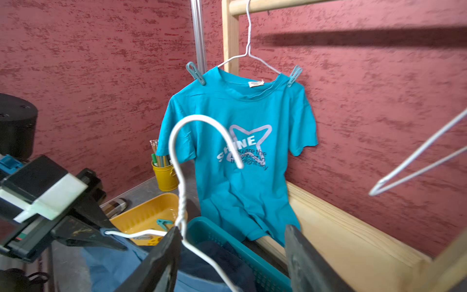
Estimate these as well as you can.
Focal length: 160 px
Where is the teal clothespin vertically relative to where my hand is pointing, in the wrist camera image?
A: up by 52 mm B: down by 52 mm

A

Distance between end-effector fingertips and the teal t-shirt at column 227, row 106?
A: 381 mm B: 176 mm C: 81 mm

A

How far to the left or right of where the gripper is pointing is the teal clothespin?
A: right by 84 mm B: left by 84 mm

B

